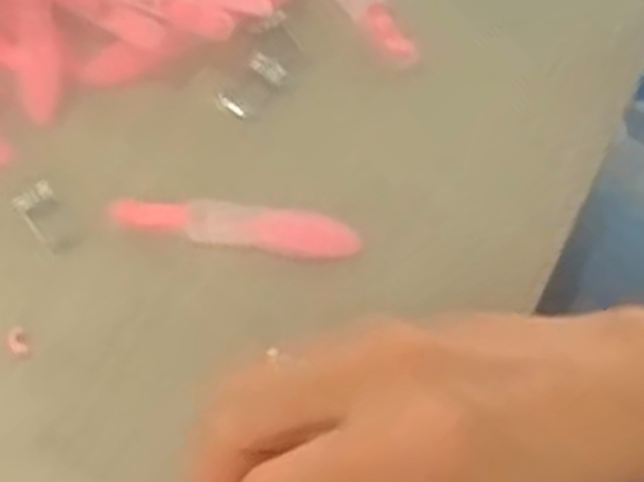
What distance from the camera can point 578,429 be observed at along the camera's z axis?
0.28 m

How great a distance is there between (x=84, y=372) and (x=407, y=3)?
0.555ft

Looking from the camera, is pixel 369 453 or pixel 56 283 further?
pixel 56 283

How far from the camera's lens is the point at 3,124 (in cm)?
35.9

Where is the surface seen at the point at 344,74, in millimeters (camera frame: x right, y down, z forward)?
(8, -57, 384)

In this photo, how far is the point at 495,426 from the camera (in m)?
0.27

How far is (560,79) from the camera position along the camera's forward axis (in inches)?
15.25

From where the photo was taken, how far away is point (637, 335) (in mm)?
300

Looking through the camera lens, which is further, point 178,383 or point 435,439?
point 178,383

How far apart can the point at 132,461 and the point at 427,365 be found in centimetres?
10.4

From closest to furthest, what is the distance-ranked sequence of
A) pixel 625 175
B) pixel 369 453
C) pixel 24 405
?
pixel 369 453, pixel 24 405, pixel 625 175

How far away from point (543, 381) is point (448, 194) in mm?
101

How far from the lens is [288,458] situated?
0.848 ft

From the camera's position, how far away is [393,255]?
358 millimetres

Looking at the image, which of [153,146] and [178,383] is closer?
[178,383]

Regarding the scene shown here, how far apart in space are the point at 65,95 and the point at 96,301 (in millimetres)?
74

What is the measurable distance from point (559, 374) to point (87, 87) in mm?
182

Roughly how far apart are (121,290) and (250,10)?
104 mm

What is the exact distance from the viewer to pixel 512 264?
1.179ft

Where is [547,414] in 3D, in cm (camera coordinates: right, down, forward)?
(5.5, 4.2, 27.7)

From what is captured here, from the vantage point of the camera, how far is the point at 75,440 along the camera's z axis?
32.3 centimetres

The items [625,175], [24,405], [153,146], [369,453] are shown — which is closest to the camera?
[369,453]

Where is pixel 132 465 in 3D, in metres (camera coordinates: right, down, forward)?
(-0.055, 0.066, 0.321)
